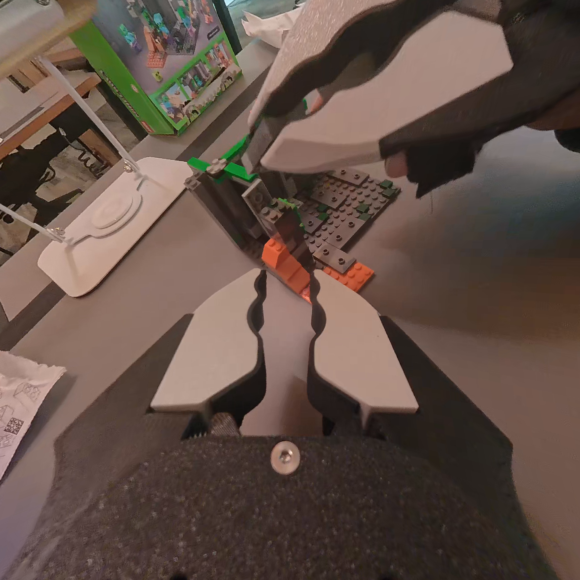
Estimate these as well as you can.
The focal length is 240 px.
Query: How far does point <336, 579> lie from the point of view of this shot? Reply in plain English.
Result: In this image, the depth of point <336, 579> is roughly 1.4 inches.
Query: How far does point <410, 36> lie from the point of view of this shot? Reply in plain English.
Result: In this image, the depth of point <410, 36> is roughly 3.2 inches.
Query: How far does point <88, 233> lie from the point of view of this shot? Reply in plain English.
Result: In this image, the depth of point <88, 233> is roughly 12.8 inches.
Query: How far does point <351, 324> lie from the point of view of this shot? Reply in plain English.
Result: In this image, the depth of point <351, 324> is roughly 3.5 inches.
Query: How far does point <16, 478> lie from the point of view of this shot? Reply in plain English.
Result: In this image, the depth of point <16, 478> is roughly 7.5 inches.
